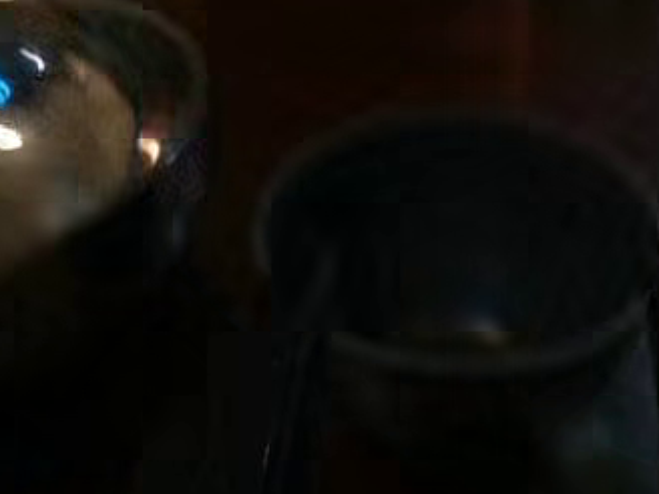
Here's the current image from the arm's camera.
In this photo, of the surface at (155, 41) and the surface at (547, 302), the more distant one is the surface at (155, 41).
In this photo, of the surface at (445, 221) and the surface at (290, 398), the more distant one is the surface at (445, 221).
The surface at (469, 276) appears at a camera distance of 8.8 inches.
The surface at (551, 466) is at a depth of 7.7 inches.
